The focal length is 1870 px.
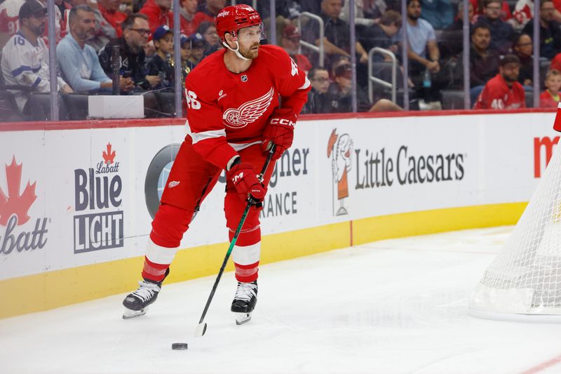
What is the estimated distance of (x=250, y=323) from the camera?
802 cm

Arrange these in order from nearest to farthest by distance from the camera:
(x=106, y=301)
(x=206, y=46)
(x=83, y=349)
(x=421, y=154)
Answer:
(x=83, y=349)
(x=106, y=301)
(x=206, y=46)
(x=421, y=154)

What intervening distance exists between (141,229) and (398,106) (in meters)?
4.38

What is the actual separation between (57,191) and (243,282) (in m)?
1.08

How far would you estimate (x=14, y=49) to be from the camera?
8664mm

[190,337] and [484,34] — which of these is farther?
[484,34]

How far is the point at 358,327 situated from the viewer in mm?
7836

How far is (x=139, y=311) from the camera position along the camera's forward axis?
331 inches

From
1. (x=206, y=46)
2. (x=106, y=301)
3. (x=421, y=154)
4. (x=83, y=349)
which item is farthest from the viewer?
(x=421, y=154)

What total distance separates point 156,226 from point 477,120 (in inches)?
260

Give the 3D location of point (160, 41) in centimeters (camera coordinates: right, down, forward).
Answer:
(-67, -81, 1040)

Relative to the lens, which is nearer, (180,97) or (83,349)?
(83,349)

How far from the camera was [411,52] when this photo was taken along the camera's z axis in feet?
46.0

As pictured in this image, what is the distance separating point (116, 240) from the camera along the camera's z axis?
948 cm

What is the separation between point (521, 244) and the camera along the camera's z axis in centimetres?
822

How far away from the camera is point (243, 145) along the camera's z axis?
325 inches

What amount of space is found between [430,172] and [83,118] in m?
5.08

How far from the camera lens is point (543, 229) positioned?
27.1 feet

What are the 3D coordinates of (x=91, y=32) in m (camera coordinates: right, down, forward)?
(-0.96, -0.79, 9.54)

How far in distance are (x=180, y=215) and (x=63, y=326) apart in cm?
71

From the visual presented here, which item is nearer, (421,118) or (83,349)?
(83,349)

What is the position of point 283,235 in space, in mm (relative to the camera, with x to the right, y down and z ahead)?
(20, 302, 11680)

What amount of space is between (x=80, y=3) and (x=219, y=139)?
1.99 meters
